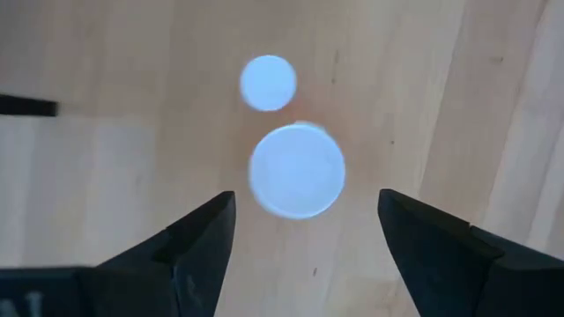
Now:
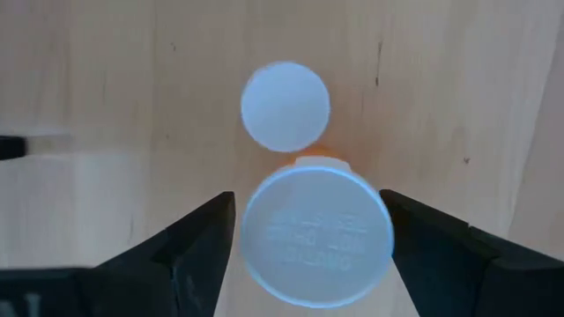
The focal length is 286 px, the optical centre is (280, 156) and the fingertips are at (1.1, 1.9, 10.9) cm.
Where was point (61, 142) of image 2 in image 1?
[85, 109]
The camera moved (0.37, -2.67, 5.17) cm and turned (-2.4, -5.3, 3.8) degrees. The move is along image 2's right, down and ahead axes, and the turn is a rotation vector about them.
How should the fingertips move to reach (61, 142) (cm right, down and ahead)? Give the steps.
Match in image 1: (85, 109)
Lens distortion: small
Without the rotation = (85, 109) rotated by (2.4, 5.3, -3.8) degrees = (118, 111)
Parallax in x = 118 - 61 = 57 px
Pixels from centre = 118 - 280 = -162 px
Depth = (focal length × move right - pixels from centre × move ahead) / parallax = (286 × 0.37 - (-162) × 5.17) / 57 = (105.82 - (-837.54)) / 57 = 943.36 / 57 = 16.6 cm
Right of the camera ≈ -12.9 cm
Down from the camera ≈ -0.9 cm
Offset = (right, down, depth) - fingertips = (-12.9, -0.9, 16.6) - (1.1, 1.9, 10.9) = (-14.0, -2.8, 5.7) cm
Between the fingers? no
